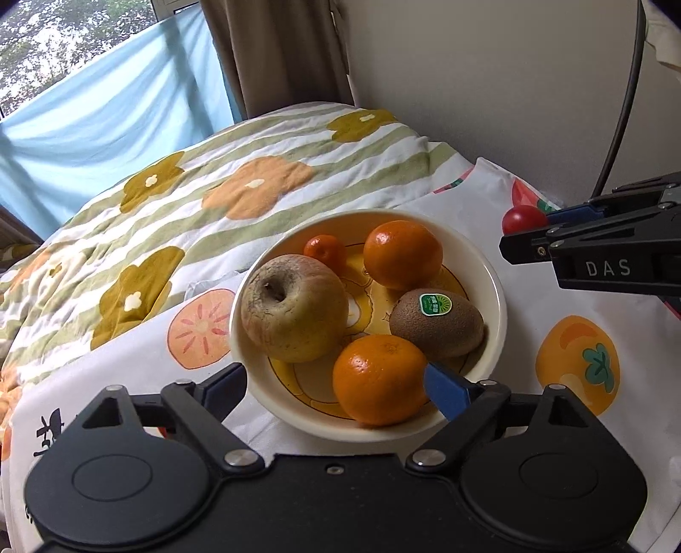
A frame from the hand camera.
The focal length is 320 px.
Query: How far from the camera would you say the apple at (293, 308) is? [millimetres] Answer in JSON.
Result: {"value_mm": 190}
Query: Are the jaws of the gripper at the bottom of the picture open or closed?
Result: They are open, with a wide gap between them.
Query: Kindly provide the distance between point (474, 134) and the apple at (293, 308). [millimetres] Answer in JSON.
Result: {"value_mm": 920}
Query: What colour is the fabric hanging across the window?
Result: It is light blue.
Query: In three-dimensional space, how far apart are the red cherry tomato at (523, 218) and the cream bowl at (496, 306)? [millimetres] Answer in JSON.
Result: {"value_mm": 70}
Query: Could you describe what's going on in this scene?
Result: A bowl of assorted fruit sits on a white cloth with fruit prints, with a black gripper in the foreground. Another black gripper arm on the right is holding a small round red item. Behind them are flower-patterned bedding, a plain wall and a window partly covered by light blue fabric.
